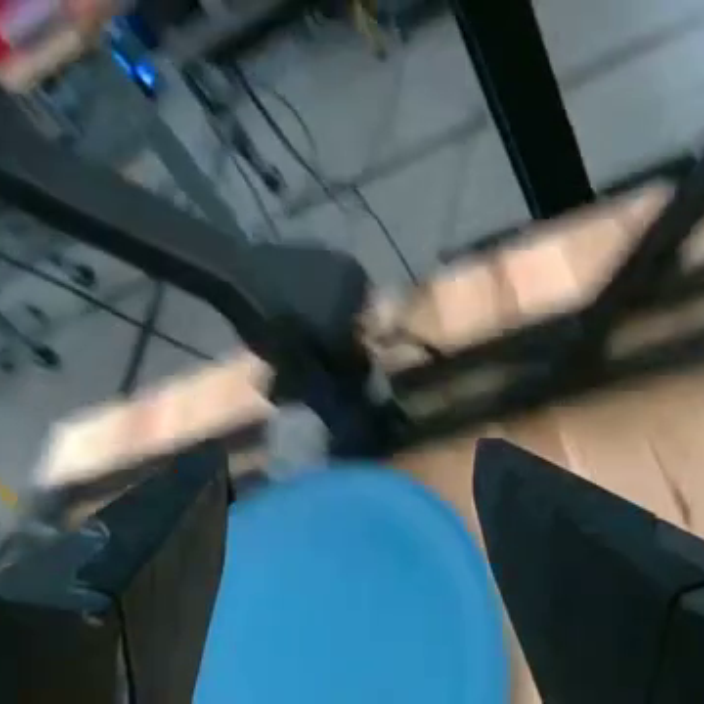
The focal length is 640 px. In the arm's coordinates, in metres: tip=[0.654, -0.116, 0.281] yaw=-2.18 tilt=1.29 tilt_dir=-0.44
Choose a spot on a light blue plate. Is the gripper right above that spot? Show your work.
Light blue plate: pixel (358, 618)
Spot straight below the gripper: below the image
Gap right in the image ≈ -0.124 m
Gap up in the image ≈ 0.128 m
Image right, in the arm's axes = (cos(yaw), sin(yaw)) = (cos(-2.18), sin(-2.18)) = (-0.572, -0.820)
Image up, in the arm's axes = (-sin(yaw), cos(yaw)) = (0.820, -0.572)
Move = gap right × image right + gap up × image up = -0.124 × (-0.572, -0.820) + 0.128 × (0.820, -0.572) = (0.176, 0.028) m
Goal = tip + move = (0.654, -0.116) + (0.176, 0.028) = (0.830, -0.088) m
Length of the move = √(0.176² + 0.028²) = 0.178 m
Lined up (within 0.02 m)? 0.178 ≥ 0.02, so no
